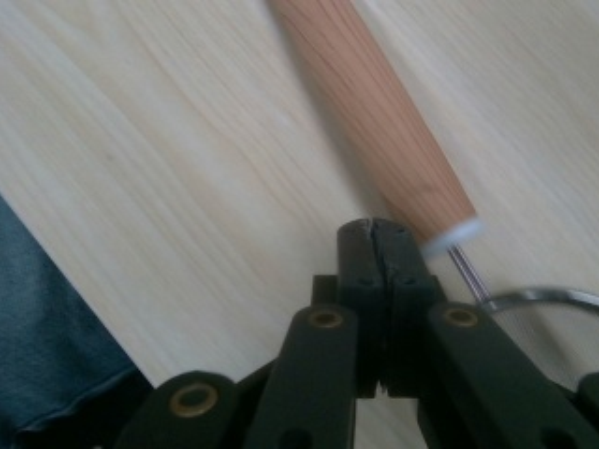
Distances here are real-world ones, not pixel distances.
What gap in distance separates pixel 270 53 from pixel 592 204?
0.120 m

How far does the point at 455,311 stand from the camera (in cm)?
7.1

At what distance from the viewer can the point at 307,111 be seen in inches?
5.52

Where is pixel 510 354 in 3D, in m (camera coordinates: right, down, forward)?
(0.032, 0.020, 0.058)

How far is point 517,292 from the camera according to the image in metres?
0.130

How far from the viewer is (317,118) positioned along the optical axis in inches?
5.50

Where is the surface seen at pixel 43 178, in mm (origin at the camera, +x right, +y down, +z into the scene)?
(-92, -17, 154)

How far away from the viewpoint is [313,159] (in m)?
0.140

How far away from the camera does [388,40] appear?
0.448ft

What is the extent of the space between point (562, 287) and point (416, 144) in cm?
6.9

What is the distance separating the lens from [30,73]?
155mm

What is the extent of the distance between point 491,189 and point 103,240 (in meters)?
0.135

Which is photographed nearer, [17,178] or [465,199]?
[465,199]

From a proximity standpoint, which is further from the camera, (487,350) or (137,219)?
(137,219)

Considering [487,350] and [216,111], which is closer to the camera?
[487,350]

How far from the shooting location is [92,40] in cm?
15.1

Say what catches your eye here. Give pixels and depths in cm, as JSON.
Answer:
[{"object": "dark trouser leg", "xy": [0, 309], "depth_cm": 19.5}]

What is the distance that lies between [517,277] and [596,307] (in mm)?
27
